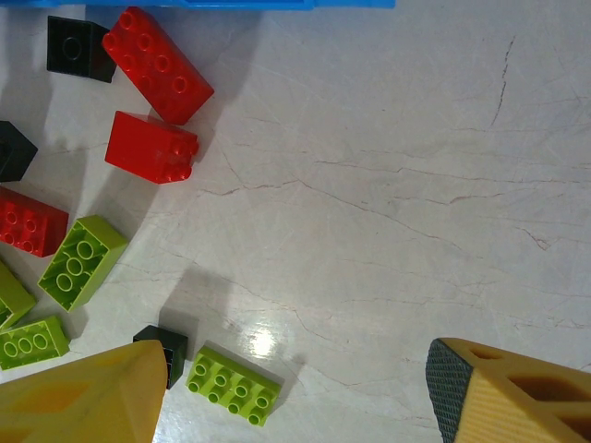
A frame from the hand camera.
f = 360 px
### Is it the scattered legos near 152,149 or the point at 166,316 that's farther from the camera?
point at 166,316

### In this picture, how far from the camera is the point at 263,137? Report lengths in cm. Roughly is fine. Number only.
23

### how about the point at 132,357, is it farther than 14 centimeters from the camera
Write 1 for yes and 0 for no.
0

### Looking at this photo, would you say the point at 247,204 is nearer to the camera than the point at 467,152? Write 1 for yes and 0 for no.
0

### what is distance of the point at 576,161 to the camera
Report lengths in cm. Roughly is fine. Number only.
19

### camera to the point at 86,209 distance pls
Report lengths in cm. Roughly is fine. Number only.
26

